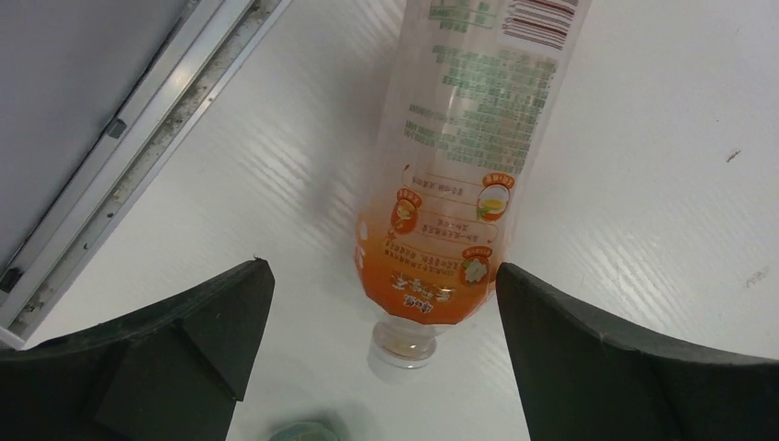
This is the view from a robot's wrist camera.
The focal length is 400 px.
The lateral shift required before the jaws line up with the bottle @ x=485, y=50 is 32 mm right.
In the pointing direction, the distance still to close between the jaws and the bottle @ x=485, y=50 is 38 mm.
